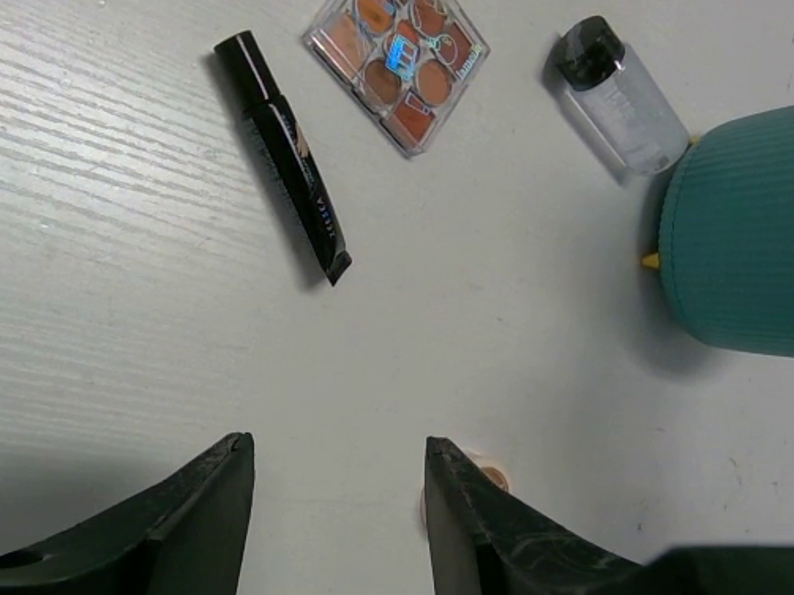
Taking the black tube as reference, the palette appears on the right side in the photo.
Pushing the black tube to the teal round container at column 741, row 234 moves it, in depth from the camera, farther
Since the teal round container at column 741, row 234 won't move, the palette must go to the right in the image to meet it.
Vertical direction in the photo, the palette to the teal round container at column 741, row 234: down.
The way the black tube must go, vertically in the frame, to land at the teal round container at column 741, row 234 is down.
